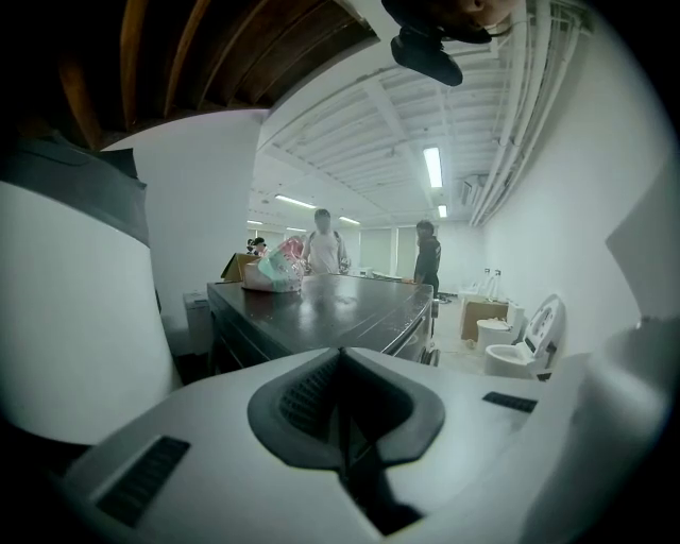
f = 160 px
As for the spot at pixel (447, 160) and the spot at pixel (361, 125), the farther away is the spot at pixel (447, 160).
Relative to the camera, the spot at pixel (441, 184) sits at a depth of 2.33 m.
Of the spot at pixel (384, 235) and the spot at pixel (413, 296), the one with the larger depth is the spot at pixel (384, 235).
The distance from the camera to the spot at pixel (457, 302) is 4.36 m.
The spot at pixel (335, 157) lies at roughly 2.47 m from the camera.
